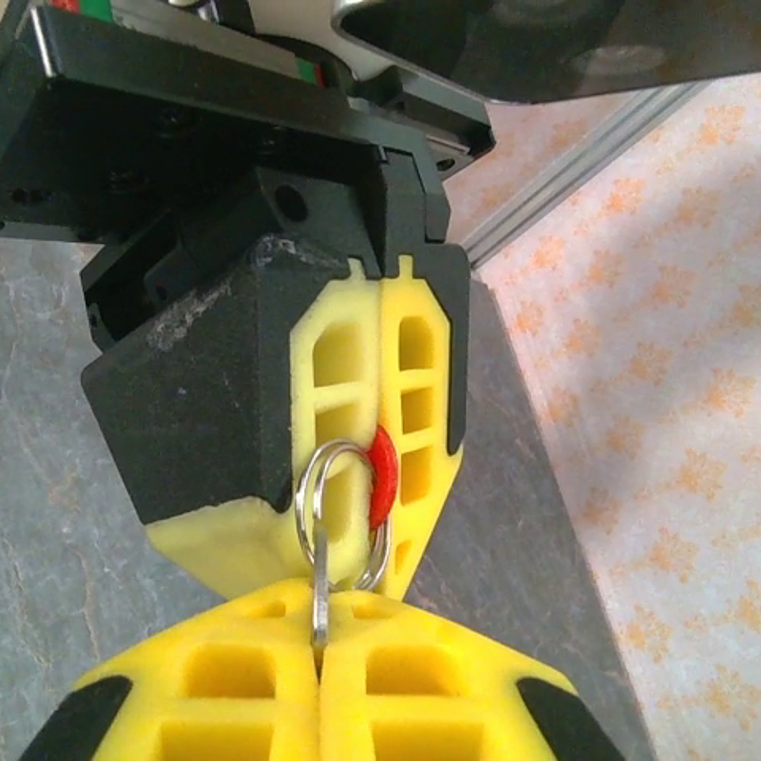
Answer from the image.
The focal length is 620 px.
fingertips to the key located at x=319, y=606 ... 2 centimeters
